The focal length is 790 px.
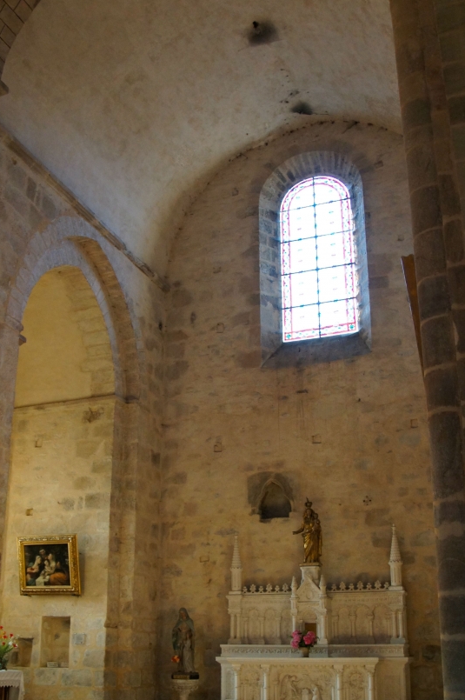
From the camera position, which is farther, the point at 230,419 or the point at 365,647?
the point at 230,419

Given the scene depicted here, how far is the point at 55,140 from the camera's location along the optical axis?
11.0 m

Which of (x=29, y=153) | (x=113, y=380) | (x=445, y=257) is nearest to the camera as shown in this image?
(x=445, y=257)

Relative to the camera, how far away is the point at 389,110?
41.5ft

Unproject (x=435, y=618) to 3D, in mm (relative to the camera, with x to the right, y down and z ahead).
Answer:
(2781, 3685, 10615)

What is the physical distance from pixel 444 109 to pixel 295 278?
813 cm

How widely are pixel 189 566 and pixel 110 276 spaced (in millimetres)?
4749

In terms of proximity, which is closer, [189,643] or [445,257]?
[445,257]

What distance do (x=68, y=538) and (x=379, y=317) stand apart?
19.2ft

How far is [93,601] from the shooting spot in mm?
11287

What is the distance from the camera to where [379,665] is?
33.8 feet

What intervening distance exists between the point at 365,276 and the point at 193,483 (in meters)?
4.38

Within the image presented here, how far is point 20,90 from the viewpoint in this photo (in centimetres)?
1018

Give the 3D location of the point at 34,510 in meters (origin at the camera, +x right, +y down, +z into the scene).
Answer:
(-3.12, 2.53, 12.20)

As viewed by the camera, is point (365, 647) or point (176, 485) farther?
point (176, 485)

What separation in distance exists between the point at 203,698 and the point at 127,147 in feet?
27.9

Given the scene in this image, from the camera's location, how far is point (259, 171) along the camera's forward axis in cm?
1423

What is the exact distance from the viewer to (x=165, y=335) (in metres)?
13.9

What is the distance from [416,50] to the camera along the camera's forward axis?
5909 millimetres

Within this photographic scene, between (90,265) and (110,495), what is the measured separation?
3.52m

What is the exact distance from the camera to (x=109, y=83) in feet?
37.3

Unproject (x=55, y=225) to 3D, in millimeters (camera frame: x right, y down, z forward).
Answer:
(-2452, -1712, 10958)

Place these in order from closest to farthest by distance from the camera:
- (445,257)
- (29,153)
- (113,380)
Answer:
(445,257) < (29,153) < (113,380)
